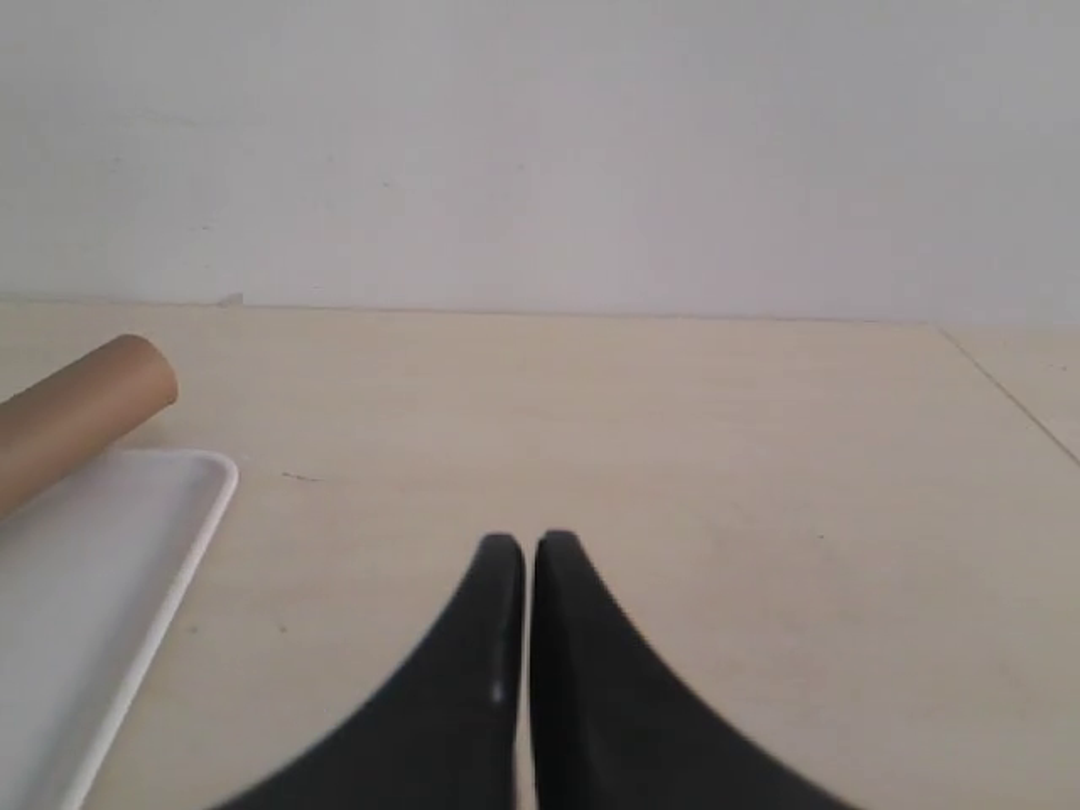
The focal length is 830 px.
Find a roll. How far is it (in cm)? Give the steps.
Location: (98, 397)
Endpoints: (43, 380), (93, 454)
Size in the image = √((93 − 43)² + (454 − 380)²) = 89 px
True size ≈ 4.8 cm
Depth = focal length × true size / size in the image = 830 × 4.8 / 89 = 44.8 cm
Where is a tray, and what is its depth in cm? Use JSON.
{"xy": [98, 557], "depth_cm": 41.8}
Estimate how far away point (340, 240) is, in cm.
67.9
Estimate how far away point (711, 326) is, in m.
0.702
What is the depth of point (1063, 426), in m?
0.569
